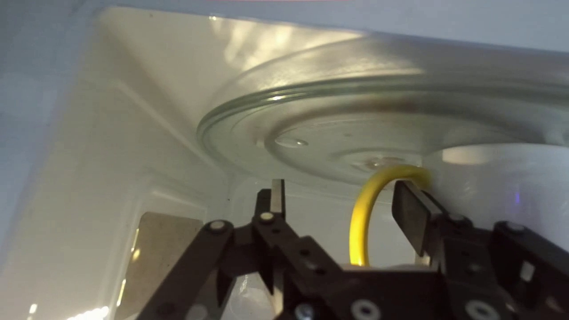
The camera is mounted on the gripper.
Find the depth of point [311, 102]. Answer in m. About 0.140m.
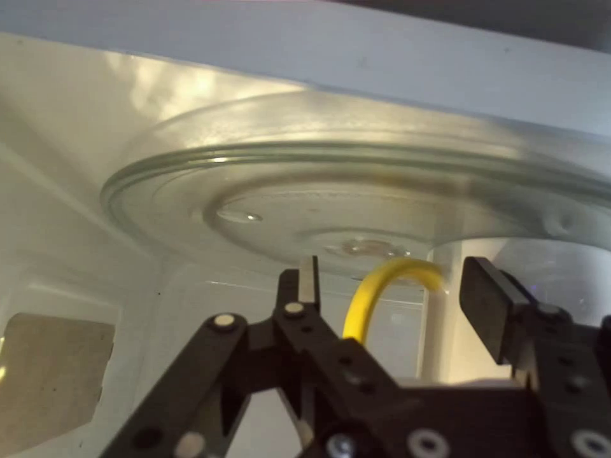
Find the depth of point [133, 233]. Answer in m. About 0.238m.
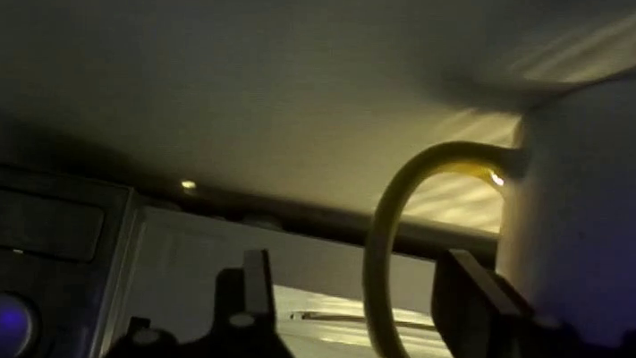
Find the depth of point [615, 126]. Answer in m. About 0.163m.
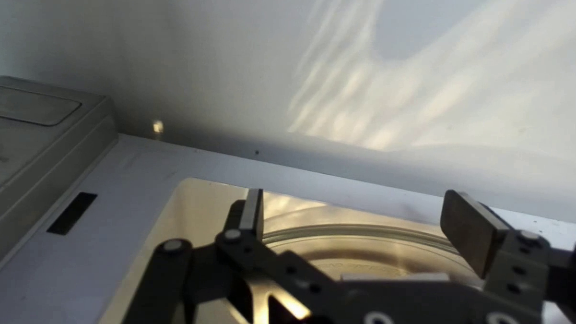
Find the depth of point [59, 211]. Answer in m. About 0.165m.
